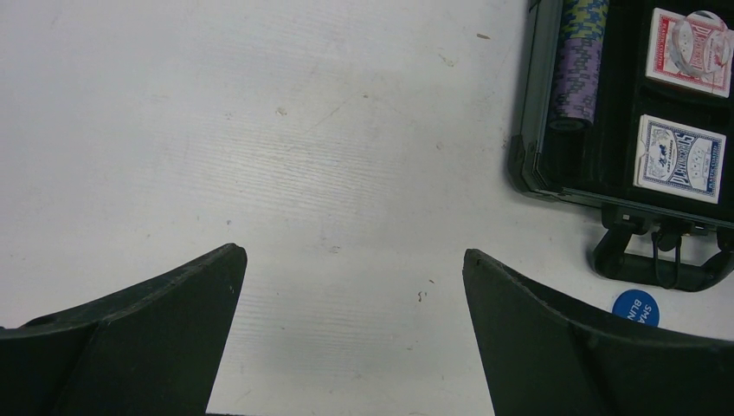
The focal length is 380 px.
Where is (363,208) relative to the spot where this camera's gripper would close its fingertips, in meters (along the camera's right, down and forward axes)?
(0.004, -0.021, 0.165)

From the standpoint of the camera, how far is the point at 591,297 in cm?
34.7

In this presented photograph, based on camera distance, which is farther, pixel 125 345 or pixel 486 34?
pixel 486 34

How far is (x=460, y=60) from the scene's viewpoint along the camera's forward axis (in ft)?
1.094

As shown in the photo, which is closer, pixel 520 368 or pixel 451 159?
pixel 520 368

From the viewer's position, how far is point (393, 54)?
32.3 centimetres

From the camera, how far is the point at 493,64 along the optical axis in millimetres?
339

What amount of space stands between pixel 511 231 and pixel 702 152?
7.63 inches

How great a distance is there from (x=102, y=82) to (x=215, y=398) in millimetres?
259

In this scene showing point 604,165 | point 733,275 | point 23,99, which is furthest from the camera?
point 733,275

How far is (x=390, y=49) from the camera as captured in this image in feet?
1.060

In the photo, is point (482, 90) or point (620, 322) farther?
point (482, 90)

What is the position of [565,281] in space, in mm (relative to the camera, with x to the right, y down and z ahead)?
(185, 63, 343)

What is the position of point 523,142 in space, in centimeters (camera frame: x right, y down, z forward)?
(13.1, -5.8, 30.9)

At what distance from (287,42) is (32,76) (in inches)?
7.54

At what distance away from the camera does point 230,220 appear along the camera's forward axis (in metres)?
0.297

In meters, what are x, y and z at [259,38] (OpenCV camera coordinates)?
(-0.087, -0.143, 0.305)

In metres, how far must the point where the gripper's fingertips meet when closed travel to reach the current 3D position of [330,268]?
0.163

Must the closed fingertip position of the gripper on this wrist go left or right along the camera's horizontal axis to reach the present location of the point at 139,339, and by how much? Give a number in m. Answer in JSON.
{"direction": "left", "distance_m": 0.045}

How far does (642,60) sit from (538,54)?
11.1 centimetres

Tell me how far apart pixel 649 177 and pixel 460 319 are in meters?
0.211

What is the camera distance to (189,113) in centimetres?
29.4

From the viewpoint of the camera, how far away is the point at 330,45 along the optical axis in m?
0.314

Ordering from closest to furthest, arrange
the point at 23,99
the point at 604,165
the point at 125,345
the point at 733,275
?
the point at 125,345 < the point at 23,99 < the point at 604,165 < the point at 733,275

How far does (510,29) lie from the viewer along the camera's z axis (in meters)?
0.343

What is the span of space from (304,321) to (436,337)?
114 millimetres

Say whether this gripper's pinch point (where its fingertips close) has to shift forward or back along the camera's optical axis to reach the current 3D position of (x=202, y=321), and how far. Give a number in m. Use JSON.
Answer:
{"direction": "back", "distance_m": 0.037}
